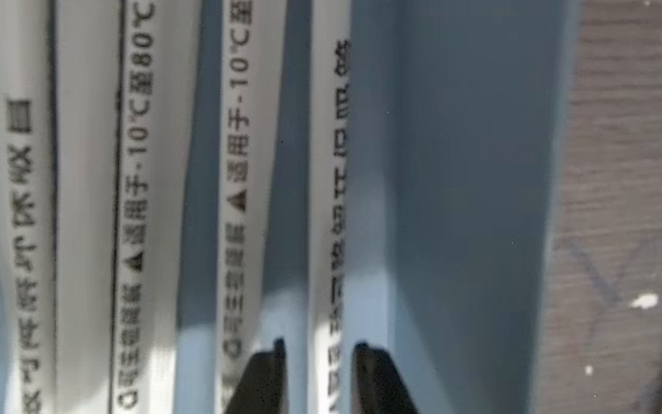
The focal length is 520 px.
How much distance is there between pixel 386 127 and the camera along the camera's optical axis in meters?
0.10

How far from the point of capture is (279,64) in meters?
0.09

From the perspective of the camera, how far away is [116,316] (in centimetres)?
10.3

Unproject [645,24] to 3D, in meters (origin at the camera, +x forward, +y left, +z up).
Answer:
(0.108, -0.067, 0.037)

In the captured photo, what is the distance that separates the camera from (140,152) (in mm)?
90

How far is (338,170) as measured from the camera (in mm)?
101

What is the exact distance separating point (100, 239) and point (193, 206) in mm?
17

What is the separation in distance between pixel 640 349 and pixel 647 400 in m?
0.02

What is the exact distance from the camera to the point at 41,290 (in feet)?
0.32

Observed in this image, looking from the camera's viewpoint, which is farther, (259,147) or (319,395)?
(319,395)

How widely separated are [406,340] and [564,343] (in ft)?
0.17

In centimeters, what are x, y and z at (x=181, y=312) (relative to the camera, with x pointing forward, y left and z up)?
(10.7, 3.0, -1.8)

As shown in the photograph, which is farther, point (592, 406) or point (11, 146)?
point (592, 406)

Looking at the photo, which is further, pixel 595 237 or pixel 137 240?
pixel 595 237

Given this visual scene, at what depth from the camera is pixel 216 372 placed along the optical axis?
0.11 m

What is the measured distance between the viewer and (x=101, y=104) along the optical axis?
8.5cm

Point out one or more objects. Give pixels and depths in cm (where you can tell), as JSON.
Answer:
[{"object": "straw", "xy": [330, 167], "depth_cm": 10.0}, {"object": "storage box", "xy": [461, 46]}]

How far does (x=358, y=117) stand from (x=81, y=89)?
0.05 m
